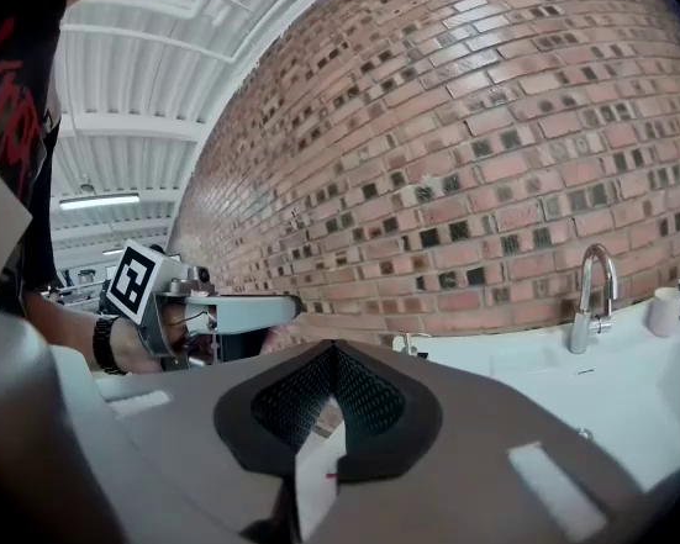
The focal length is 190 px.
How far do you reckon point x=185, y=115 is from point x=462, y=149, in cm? 245.1 centimetres.
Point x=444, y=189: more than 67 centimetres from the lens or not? No.
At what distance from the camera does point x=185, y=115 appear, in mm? 1170 millimetres.
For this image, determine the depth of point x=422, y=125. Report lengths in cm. 39.0 centimetres.
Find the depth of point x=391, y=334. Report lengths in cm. 60.9 centimetres.
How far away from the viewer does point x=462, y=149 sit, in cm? 35.7 centimetres.
